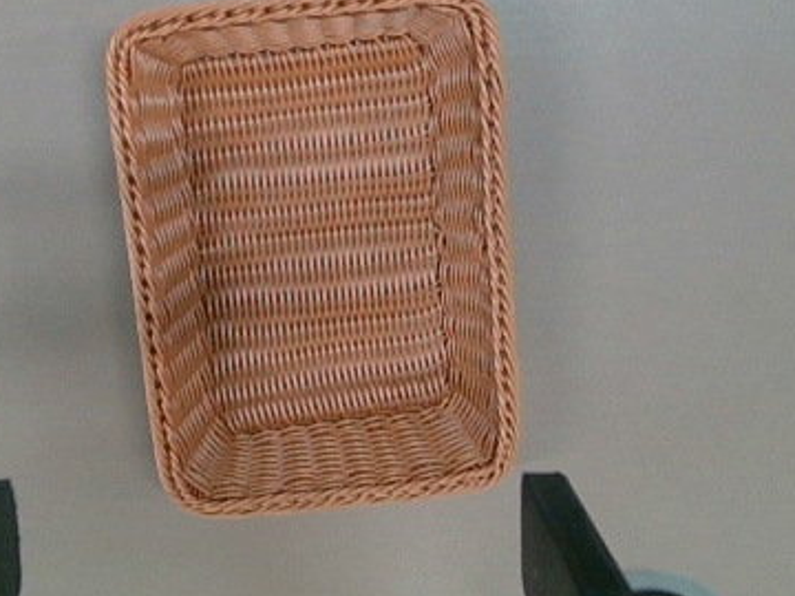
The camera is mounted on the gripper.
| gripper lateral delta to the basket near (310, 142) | right 0.3 cm |
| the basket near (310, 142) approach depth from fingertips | 44.3 cm |
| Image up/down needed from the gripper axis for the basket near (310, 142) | up |
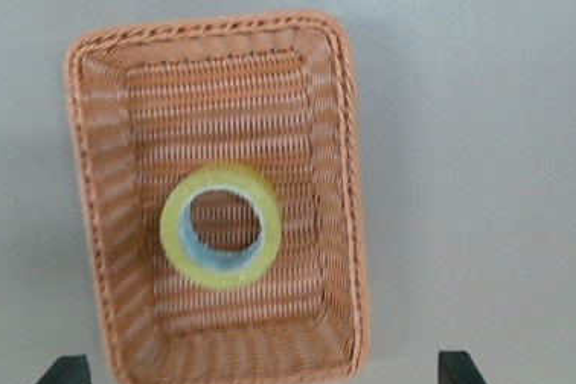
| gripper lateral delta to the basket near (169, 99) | left 11.3 cm |
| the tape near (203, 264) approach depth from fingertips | 38.4 cm |
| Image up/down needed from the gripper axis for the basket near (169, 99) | up |
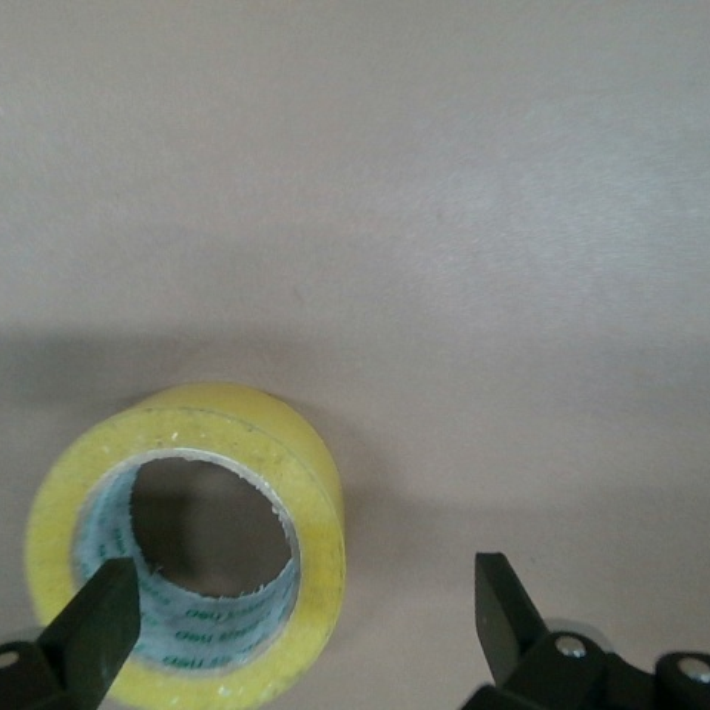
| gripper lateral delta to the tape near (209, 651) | left 3.7 cm |
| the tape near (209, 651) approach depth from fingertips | 3.2 cm |
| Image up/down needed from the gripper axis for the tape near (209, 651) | down |
